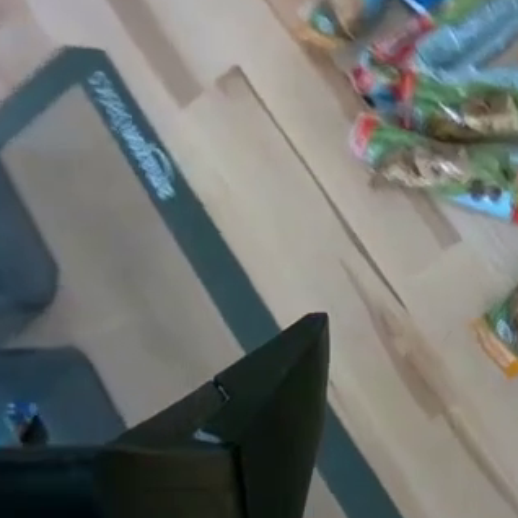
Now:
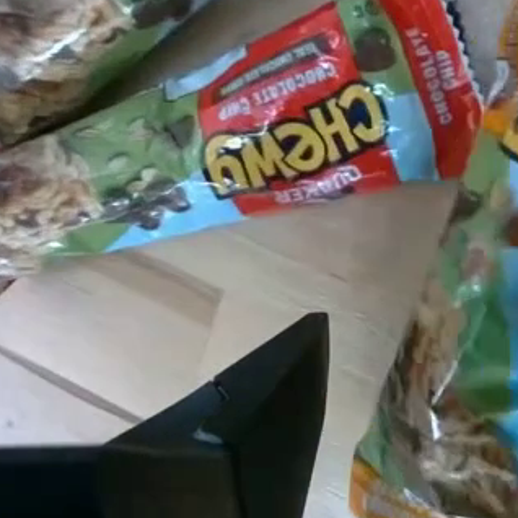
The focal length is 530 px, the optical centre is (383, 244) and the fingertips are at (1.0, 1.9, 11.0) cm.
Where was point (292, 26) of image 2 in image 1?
out of view
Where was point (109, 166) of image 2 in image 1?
[482, 171]
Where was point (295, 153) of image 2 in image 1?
out of view
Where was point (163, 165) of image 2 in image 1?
[499, 182]
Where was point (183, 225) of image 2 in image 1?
[487, 206]
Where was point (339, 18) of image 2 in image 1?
out of view
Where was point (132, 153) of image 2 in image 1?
[491, 172]
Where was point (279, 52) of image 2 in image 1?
out of view
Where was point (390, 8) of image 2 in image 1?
out of view
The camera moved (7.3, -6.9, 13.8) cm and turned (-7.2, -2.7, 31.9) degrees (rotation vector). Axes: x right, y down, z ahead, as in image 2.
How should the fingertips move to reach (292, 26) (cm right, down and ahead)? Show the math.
In image 1: out of view, so can't triangulate
Estimated depth ≈ 9.3 cm
Right of the camera = (x − centre x) × depth ÷ focal length = (292 − 383) × 9.3 ÷ 530 = -1.6 cm
Down from the camera = (y − centre y) × depth ÷ focal length = (26 − 244) × 9.3 ÷ 530 = -3.8 cm
From the fingertips = (right, down, depth) − fingertips = (-1.6, -3.8, 9.3) − (1.0, 1.9, 11.0) = (-2.6, -5.7, -1.7) cm
Between the fingers? no
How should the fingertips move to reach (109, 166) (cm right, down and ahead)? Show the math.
In image 1: (482, 171)
Lens distortion: small
Without the rotation = (482, 171) rotated by (7.2, 2.7, -31.9) degrees = (436, 54)
Parallax in x = 436 − 109 = 327 px
Pixels from centre = 436 − 383 = 53 px
Depth = (focal length × move right − pixels from centre × move ahead) ÷ parallax = (530 × 7.3 − 53 × 13.8) ÷ 327 = (3869 − 731.4) ÷ 327 = 3137.6 ÷ 327 = 9.6 cm
Right of the camera = (x − centre x) × depth ÷ focal length = (109 − 383) × 9.6 ÷ 530 = -5.0 cm
Down from the camera = (y − centre y) × depth ÷ focal length = (166 − 244) × 9.6 ÷ 530 = -1.4 cm
From the fingertips = (right, down, depth) − fingertips = (-5.0, -1.4, 9.6) − (1.0, 1.9, 11.0) = (-6.0, -3.3, -1.4) cm
Between the fingers? no
